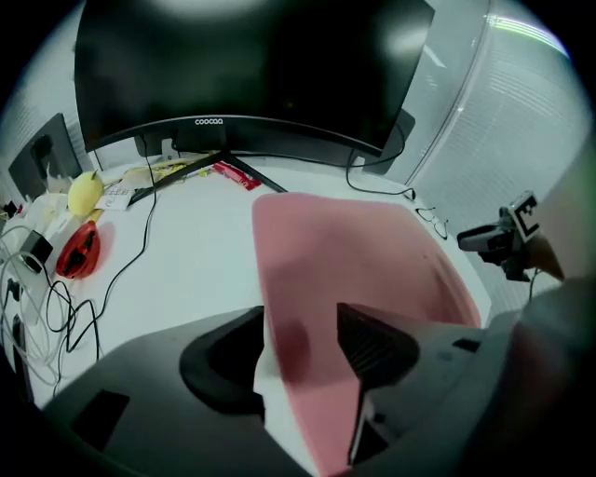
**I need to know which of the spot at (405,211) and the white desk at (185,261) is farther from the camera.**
spot at (405,211)

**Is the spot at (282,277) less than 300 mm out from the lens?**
Yes

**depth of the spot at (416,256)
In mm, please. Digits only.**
244

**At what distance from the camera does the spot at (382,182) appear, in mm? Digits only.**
453

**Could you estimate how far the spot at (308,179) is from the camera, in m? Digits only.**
0.314

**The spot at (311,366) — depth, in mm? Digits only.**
107

